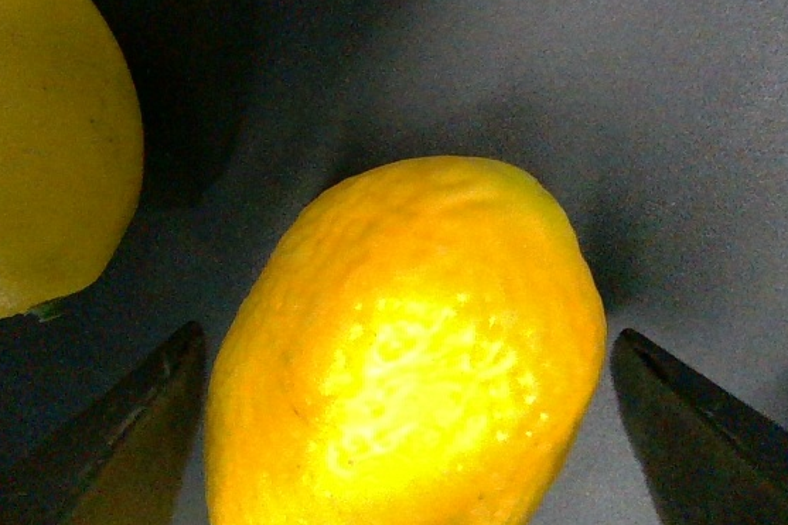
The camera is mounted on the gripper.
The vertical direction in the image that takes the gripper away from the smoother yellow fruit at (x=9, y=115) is down.
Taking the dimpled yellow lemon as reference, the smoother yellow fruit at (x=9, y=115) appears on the left side in the photo.
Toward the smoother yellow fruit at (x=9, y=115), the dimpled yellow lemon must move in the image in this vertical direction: up.
